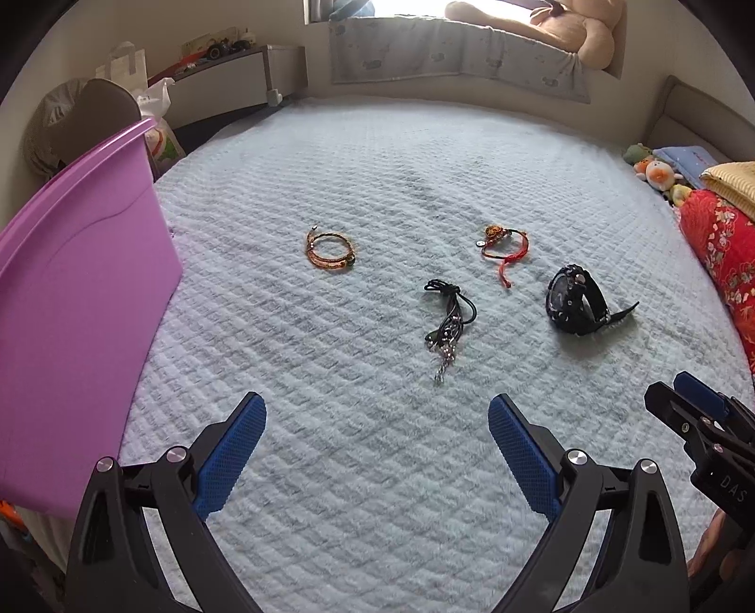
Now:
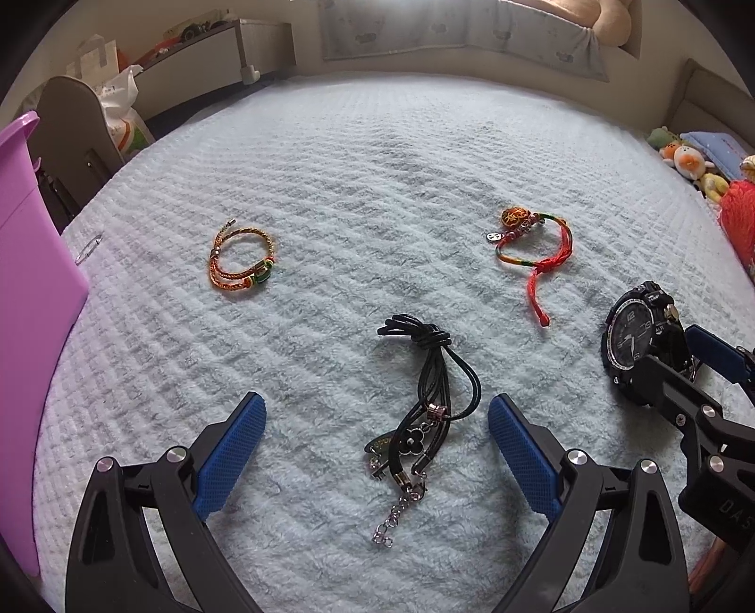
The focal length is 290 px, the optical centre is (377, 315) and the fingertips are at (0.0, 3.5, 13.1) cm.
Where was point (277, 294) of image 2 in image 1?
[361, 272]
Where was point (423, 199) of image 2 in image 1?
[438, 220]
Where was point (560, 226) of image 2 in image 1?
[522, 236]
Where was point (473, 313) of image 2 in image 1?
[470, 281]
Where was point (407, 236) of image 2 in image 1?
[431, 242]
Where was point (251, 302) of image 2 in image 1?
[346, 275]
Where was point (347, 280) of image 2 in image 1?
[402, 265]
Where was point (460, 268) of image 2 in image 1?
[462, 260]
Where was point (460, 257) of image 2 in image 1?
[461, 254]
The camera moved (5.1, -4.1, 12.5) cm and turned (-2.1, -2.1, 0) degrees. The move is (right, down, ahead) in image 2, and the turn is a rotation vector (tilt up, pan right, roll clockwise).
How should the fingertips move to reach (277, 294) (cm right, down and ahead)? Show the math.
Same point in image 1: (361, 272)
Lens distortion: small
Without the rotation = (361, 272) rotated by (2.1, 2.1, 0) degrees = (372, 261)
Parallax in x = 372 - 277 = 95 px
Pixels from centre = 372 - 377 = -5 px
Depth = (focal length * move right - pixels from centre * move ahead) / parallax = (290 * 5.1 - (-5) * 12.5) / 95 = (1479 - (-62.5)) / 95 = 1541.5 / 95 = 16.2 cm
Right of the camera ≈ -5.9 cm
Down from the camera ≈ -1.2 cm
Offset = (right, down, depth) - fingertips = (-5.9, -1.2, 16.2) - (0.0, 3.5, 13.1) = (-5.9, -4.7, 3.1) cm
Between the fingers? no
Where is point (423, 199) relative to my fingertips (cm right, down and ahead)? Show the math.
Same point in image 1: (438, 220)
Lens distortion: small
Without the rotation = (438, 220) rotated by (2.1, 2.1, 0) degrees = (450, 207)
Parallax in x = 450 - 423 = 27 px
Pixels from centre = 450 - 377 = 73 px
Depth = (focal length * move right - pixels from centre * move ahead) / parallax = (290 * 5.1 - 73 * 12.5) / 27 = (1479 - 912.5) / 27 = 566.5 / 27 = 21.0 cm
Right of the camera ≈ 3.6 cm
Down from the camera ≈ -9.0 cm
Offset = (right, down, depth) - fingertips = (3.6, -9.0, 21.0) - (0.0, 3.5, 13.1) = (3.6, -12.5, 7.9) cm
Between the fingers? no
